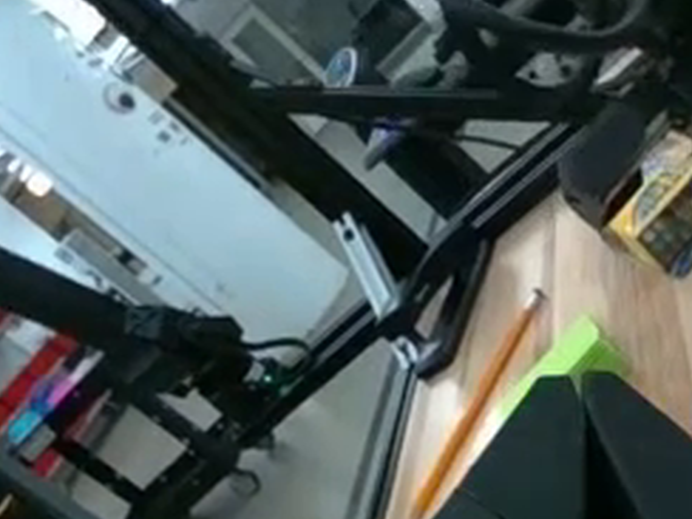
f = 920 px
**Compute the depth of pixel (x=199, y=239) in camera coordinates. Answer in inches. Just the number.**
131.3

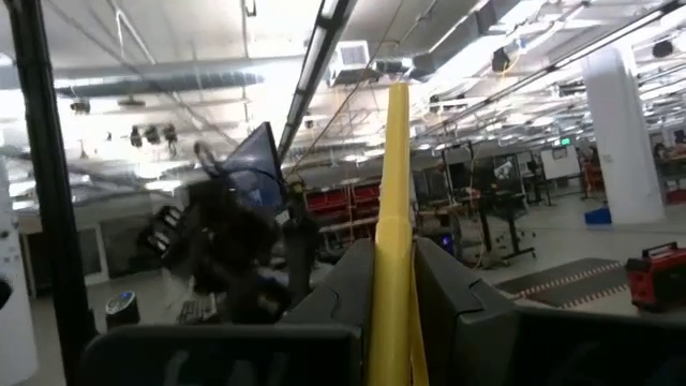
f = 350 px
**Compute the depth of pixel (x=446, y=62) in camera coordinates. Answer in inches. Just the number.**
163.0

